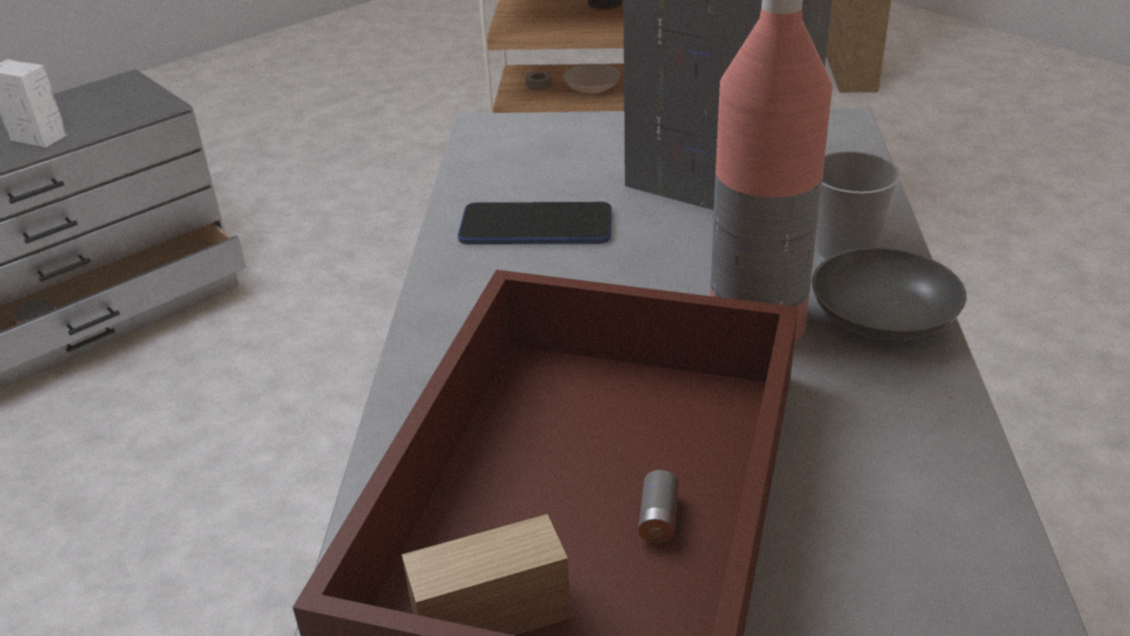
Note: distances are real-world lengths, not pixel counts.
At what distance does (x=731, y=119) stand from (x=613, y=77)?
5.020 ft

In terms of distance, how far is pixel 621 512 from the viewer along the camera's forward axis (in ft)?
2.635

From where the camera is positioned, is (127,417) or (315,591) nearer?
(315,591)

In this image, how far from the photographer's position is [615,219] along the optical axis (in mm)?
1156

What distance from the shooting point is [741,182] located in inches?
34.40

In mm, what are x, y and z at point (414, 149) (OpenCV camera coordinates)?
(-444, -496, 3197)

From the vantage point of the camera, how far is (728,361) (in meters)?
0.918

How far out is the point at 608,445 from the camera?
0.863m

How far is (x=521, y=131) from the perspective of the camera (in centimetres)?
133.6

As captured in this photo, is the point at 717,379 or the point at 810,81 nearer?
the point at 810,81

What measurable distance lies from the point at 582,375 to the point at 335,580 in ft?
1.068

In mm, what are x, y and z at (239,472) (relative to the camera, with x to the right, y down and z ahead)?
(-630, 299, 2100)

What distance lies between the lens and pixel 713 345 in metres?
0.913

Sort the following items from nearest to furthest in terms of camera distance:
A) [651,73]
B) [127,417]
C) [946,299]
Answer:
[946,299] < [651,73] < [127,417]

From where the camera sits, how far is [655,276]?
1.063 m

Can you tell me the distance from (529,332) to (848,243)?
0.330 m

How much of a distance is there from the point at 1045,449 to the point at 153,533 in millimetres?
1673
